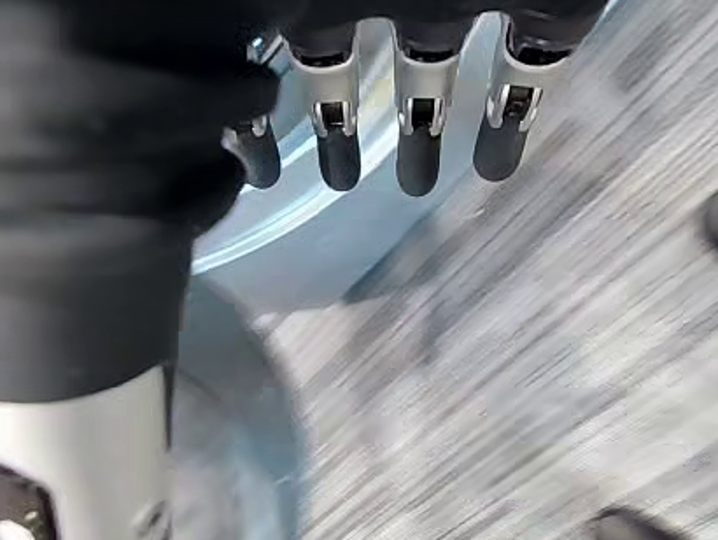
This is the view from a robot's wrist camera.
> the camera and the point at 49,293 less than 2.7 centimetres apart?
no
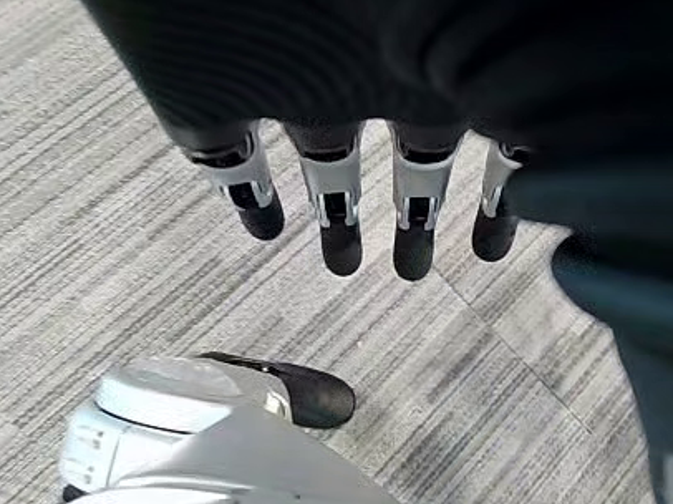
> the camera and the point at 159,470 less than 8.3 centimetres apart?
no
